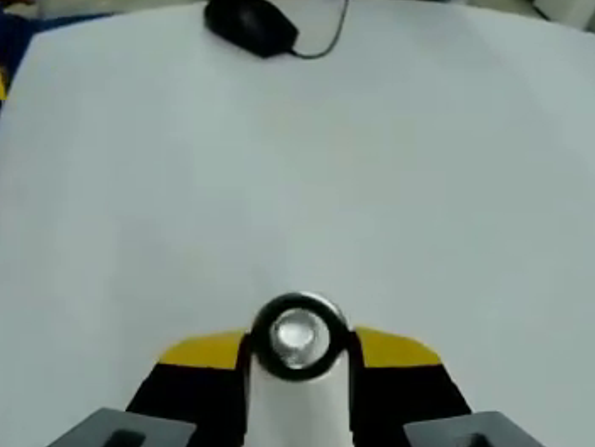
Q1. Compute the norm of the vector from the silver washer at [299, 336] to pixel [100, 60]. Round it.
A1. ~0.33 m

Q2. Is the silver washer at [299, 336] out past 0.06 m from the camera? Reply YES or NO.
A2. YES.

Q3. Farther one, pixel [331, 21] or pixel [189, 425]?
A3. The more distant is pixel [331, 21].

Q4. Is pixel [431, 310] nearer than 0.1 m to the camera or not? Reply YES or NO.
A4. NO.

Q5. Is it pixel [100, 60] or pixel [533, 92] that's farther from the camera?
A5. Pixel [533, 92] is more distant.

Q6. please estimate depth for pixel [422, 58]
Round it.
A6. Roughly 0.35 m.

